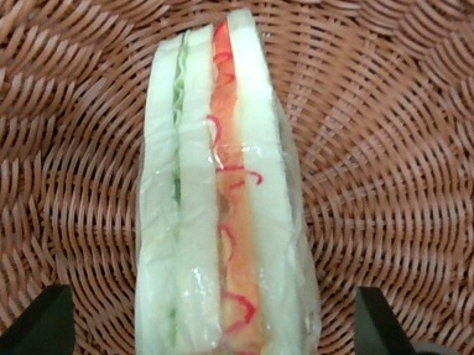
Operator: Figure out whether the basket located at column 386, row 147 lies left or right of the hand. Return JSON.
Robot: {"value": "right"}
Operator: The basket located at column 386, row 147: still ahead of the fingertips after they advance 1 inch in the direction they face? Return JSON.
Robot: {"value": true}
